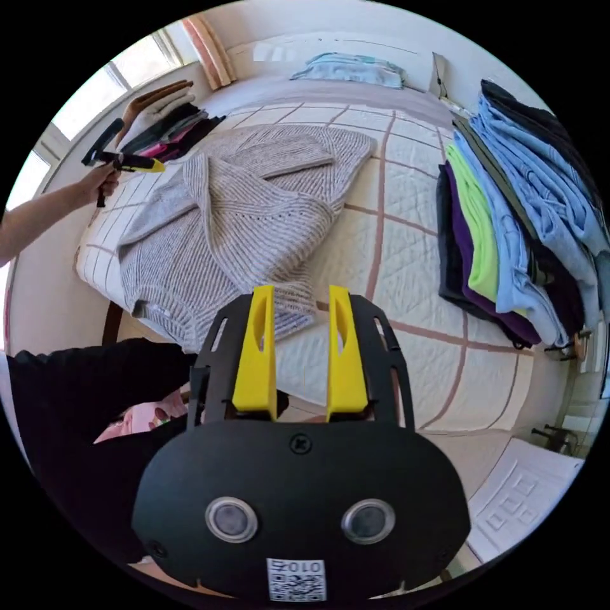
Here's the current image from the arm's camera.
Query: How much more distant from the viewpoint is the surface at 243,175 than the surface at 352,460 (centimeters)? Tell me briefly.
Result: Close to 23.1 centimetres.
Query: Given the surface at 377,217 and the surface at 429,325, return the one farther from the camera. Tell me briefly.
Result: The surface at 377,217 lies farther out.
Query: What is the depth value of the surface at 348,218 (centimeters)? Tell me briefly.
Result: 26.4 centimetres from the camera.
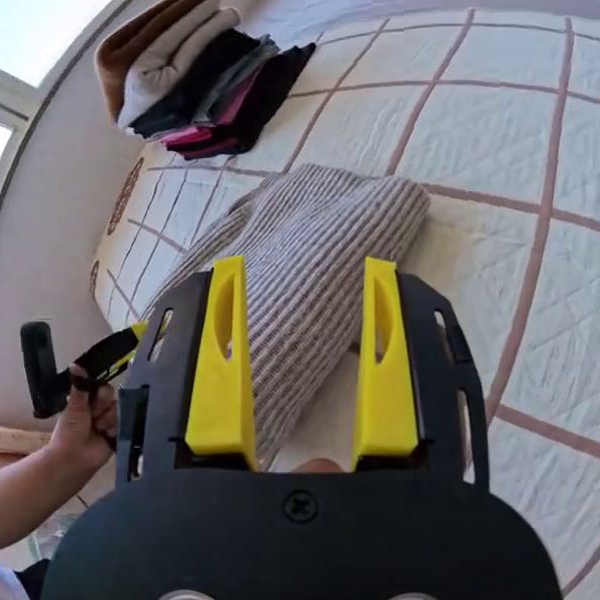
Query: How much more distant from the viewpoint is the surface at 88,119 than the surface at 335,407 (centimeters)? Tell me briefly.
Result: Close to 57.4 centimetres.
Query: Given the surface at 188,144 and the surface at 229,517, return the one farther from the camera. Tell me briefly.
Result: The surface at 188,144 lies farther out.
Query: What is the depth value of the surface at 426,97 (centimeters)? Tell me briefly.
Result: 29.1 centimetres from the camera.
